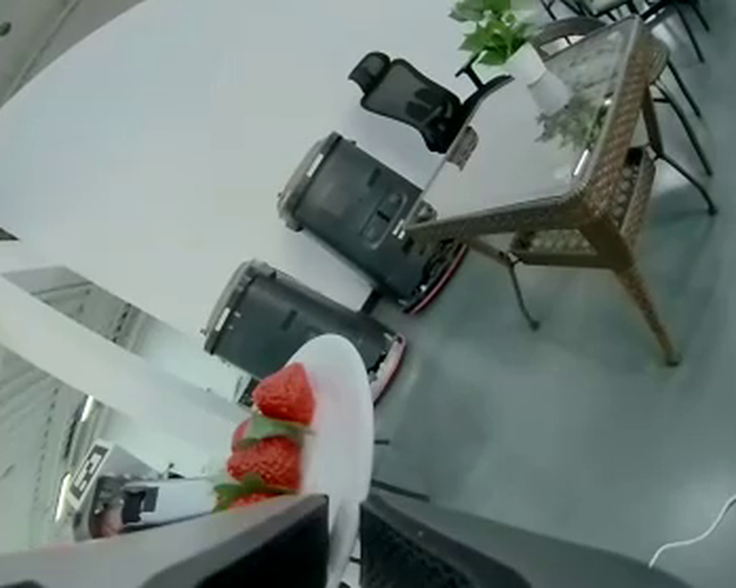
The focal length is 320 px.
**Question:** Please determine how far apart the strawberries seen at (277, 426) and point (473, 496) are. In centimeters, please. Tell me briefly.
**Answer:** It's about 107.4 centimeters.

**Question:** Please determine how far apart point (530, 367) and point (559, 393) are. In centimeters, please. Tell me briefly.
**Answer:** It's about 16.9 centimeters.

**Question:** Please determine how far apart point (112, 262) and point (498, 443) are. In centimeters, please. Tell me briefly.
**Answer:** It's about 266.9 centimeters.

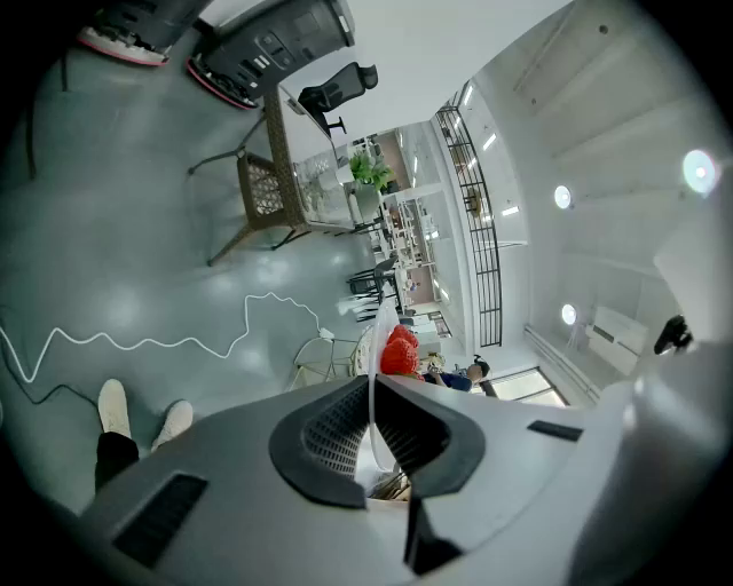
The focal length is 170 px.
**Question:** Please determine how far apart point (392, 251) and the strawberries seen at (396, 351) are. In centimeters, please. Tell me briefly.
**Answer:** It's about 504.6 centimeters.

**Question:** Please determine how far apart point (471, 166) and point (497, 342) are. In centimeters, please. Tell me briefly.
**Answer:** It's about 576.3 centimeters.

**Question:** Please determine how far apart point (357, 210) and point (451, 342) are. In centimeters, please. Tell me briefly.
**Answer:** It's about 528.3 centimeters.

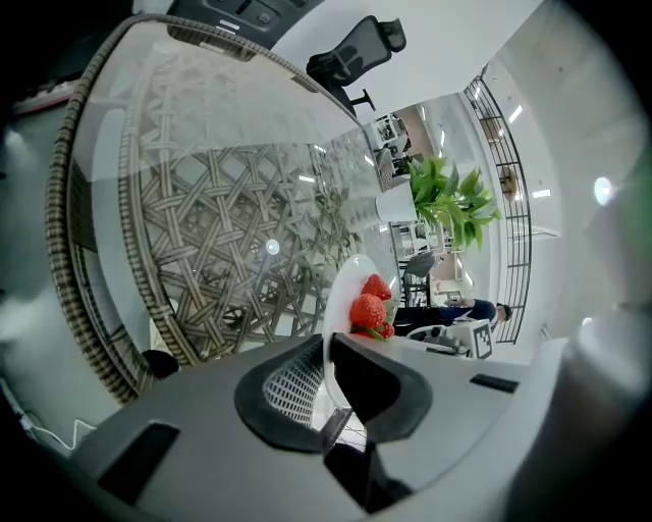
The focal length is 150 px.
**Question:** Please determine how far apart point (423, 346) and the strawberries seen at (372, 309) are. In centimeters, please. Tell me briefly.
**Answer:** It's about 11.1 centimeters.

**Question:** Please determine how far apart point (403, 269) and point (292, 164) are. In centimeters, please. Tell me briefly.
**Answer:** It's about 245.2 centimeters.

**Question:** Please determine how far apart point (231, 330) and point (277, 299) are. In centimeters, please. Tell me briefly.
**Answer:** It's about 5.2 centimeters.

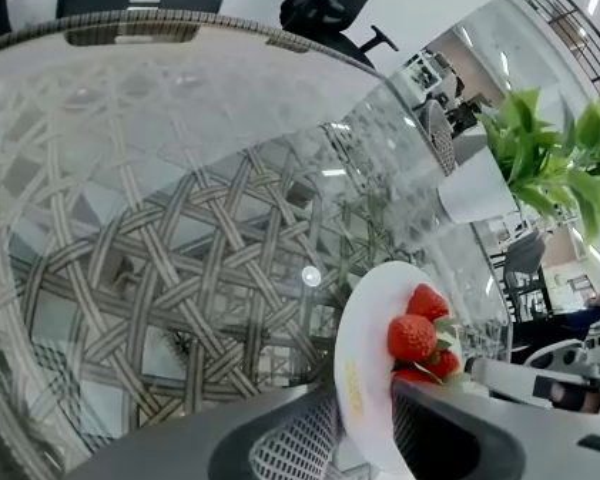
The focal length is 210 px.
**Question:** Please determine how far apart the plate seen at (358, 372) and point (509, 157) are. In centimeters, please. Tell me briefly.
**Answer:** It's about 29.9 centimeters.

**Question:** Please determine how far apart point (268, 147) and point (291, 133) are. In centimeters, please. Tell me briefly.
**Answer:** It's about 3.2 centimeters.

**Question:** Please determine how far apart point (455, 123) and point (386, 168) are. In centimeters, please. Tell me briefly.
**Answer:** It's about 442.8 centimeters.

